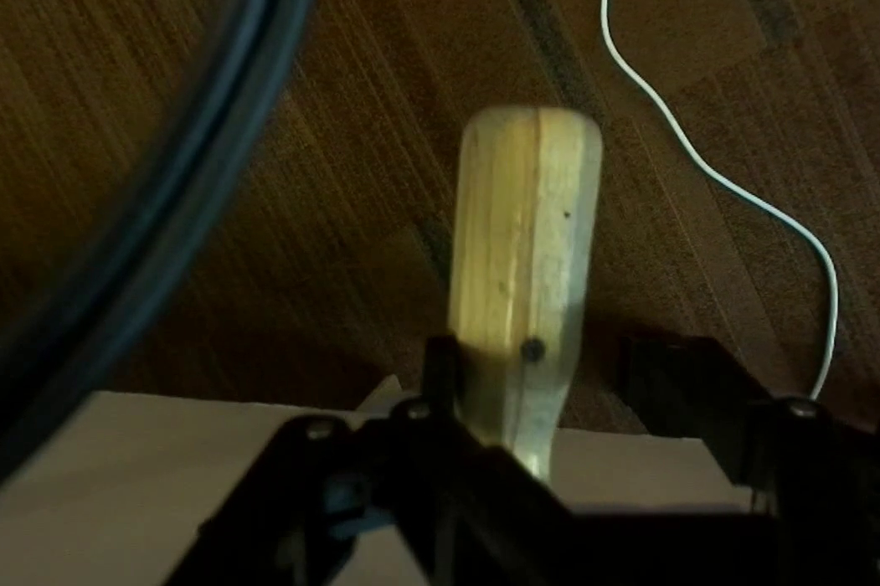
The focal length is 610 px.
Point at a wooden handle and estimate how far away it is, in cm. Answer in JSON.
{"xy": [532, 147], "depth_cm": 14.8}
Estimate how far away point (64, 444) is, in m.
0.356
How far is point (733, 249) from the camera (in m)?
1.006
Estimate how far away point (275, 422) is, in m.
0.414
